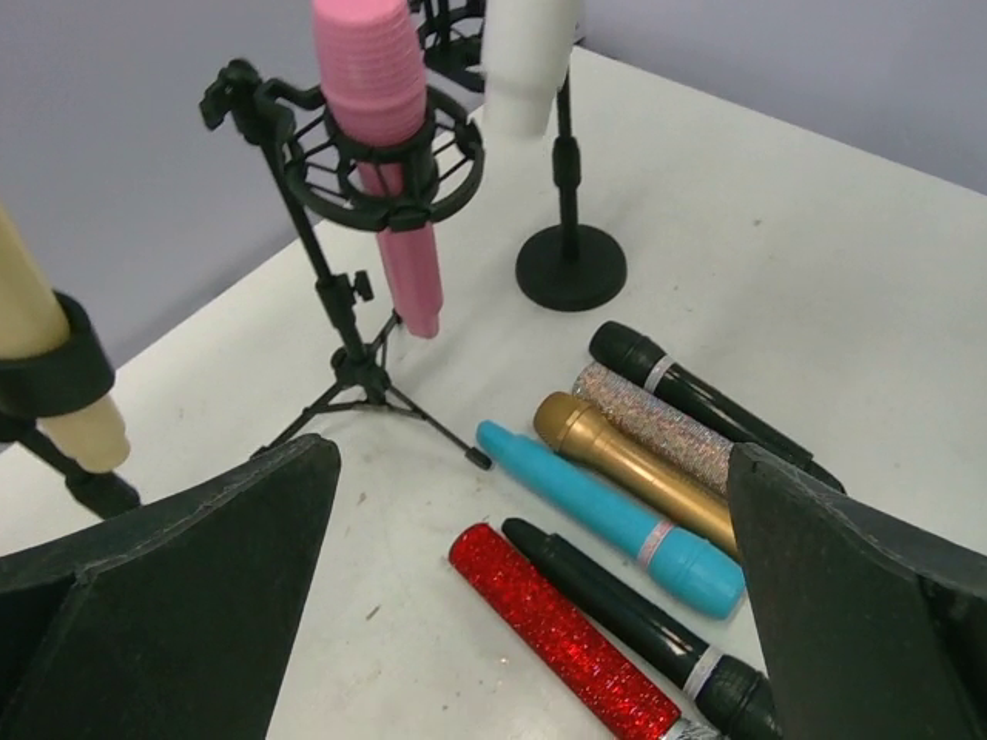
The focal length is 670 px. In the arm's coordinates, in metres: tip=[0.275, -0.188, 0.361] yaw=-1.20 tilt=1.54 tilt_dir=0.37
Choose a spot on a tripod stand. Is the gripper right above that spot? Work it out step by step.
Tripod stand: pixel (244, 96)
Going straight down, the gripper lands at: (558, 734)
Gap right in the image ≈ -0.149 m
Gap up in the image ≈ 0.229 m
Image right, in the arm's axes = (cos(yaw), sin(yaw)) = (cos(-1.20), sin(-1.20)) = (0.362, -0.932)
Image up, in the arm's axes = (-sin(yaw), cos(yaw)) = (0.932, 0.362)
Move = gap right * image right + gap up * image up = -0.149 * (0.362, -0.932) + 0.229 * (0.932, 0.362) = (0.159, 0.222) m
New position = tip + move = (0.275, -0.188) + (0.159, 0.222) = (0.434, 0.034) m
Distance to move = sqrt(0.159^2 + 0.222^2) = 0.273 m
Lined up (within 0.02 m)? 0.273 >= 0.02, so no
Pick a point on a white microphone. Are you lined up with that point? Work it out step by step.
White microphone: pixel (512, 42)
Going straight down, the gripper lands at: (558, 734)
Gap right in the image ≈ -0.010 m
Gap up in the image ≈ 0.156 m
Image right, in the arm's axes = (cos(yaw), sin(yaw)) = (cos(-1.20), sin(-1.20)) = (0.362, -0.932)
Image up, in the arm's axes = (-sin(yaw), cos(yaw)) = (0.932, 0.362)
Move = gap right * image right + gap up * image up = -0.010 * (0.362, -0.932) + 0.156 * (0.932, 0.362) = (0.142, 0.066) m
New position = tip + move = (0.275, -0.188) + (0.142, 0.066) = (0.417, -0.122) m
Distance to move = sqrt(0.142^2 + 0.066^2) = 0.157 m
Lined up (within 0.02 m)? 0.157 >= 0.02, so no
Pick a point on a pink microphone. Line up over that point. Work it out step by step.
Pink microphone: pixel (366, 37)
Going straight down, the gripper lands at: (558, 734)
Gap right in the image ≈ -0.070 m
Gap up in the image ≈ 0.187 m
Image right, in the arm's axes = (cos(yaw), sin(yaw)) = (cos(-1.20), sin(-1.20)) = (0.362, -0.932)
Image up, in the arm's axes = (-sin(yaw), cos(yaw)) = (0.932, 0.362)
Move = gap right * image right + gap up * image up = -0.070 * (0.362, -0.932) + 0.187 * (0.932, 0.362) = (0.149, 0.133) m
New position = tip + move = (0.275, -0.188) + (0.149, 0.133) = (0.424, -0.055) m
Distance to move = sqrt(0.149^2 + 0.133^2) = 0.200 m
Lined up to begin with (within 0.02 m)? 0.200 >= 0.02, so no
